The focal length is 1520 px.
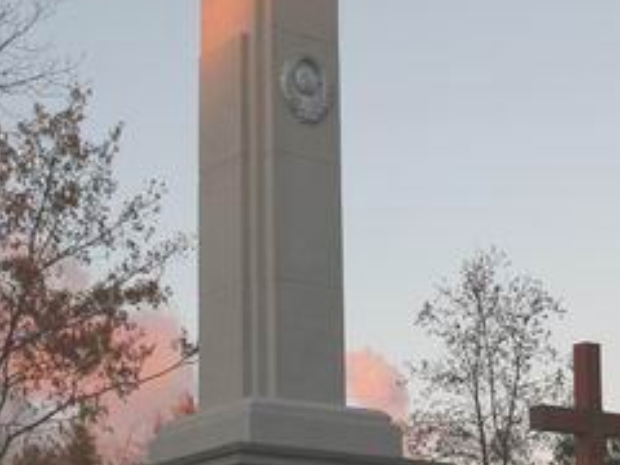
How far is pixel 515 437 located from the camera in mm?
33870

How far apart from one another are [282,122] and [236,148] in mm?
783

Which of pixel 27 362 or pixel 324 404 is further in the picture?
pixel 27 362

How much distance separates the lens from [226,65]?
75.9ft

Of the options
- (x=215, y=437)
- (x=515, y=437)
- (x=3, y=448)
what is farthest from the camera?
(x=515, y=437)

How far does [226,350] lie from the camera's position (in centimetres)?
2198

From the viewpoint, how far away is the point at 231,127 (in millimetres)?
22773

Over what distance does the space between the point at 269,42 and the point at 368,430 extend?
5947mm

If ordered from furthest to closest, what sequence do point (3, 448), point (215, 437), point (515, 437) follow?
point (515, 437) → point (3, 448) → point (215, 437)

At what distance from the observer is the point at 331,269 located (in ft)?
73.5

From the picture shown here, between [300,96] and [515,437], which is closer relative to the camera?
[300,96]

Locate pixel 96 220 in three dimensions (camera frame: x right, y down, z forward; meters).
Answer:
(-3.98, -0.20, 28.84)

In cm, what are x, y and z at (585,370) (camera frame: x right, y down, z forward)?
(279, 140, 1524)

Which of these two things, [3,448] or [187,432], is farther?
[3,448]

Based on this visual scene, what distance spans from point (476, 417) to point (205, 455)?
14685 mm

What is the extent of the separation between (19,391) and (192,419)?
790 cm

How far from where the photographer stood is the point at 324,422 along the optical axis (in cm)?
2116

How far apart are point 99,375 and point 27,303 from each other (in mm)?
2300

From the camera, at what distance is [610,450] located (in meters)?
27.2

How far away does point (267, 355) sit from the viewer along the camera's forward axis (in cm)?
2167

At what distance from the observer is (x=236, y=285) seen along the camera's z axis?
72.3ft

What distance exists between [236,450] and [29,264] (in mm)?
9113

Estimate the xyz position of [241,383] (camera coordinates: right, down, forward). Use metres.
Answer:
(-0.97, 2.15, 21.61)
